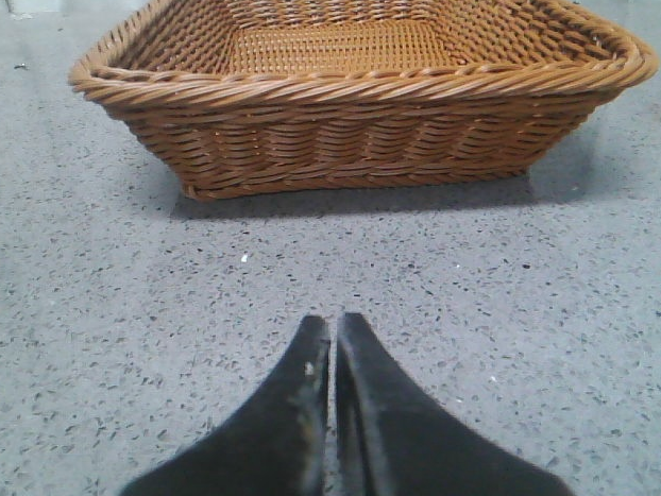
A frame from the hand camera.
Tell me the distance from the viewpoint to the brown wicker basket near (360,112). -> 0.206 m
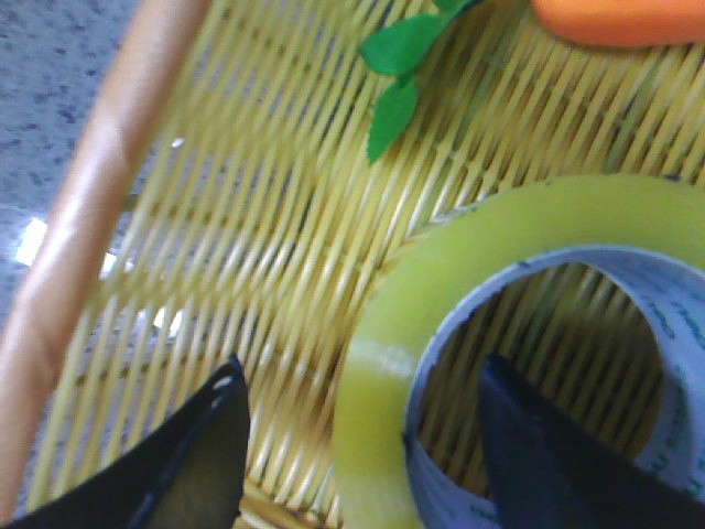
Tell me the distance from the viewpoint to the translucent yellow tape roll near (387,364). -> 0.108 m
